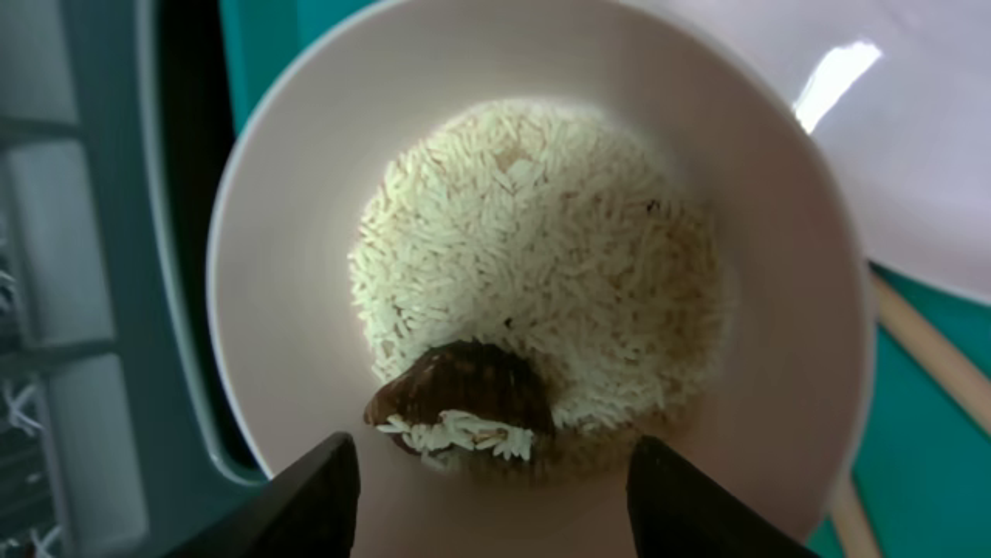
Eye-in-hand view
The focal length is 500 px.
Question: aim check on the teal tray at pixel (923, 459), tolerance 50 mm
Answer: no

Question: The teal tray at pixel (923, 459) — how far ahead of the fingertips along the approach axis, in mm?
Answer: Along where the gripper points, the separation between its tips and the teal tray at pixel (923, 459) is 12 mm.

